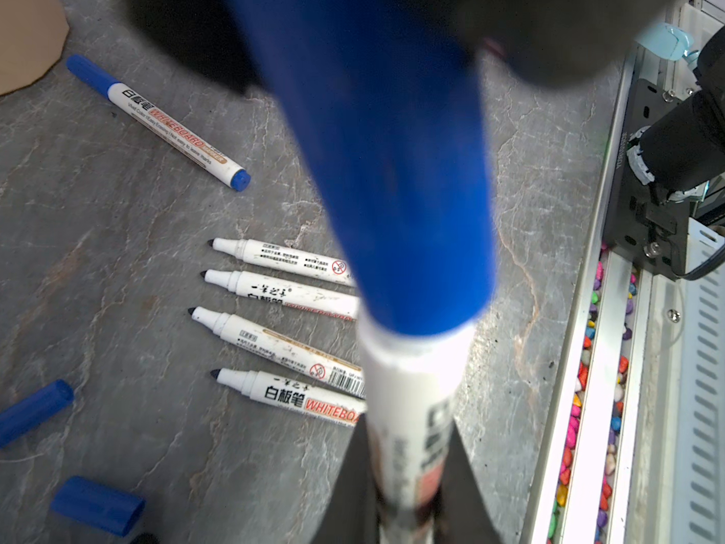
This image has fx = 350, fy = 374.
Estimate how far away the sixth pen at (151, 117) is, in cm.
21.8
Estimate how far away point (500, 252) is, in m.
0.26
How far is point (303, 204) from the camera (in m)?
0.24
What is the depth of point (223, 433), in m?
0.18
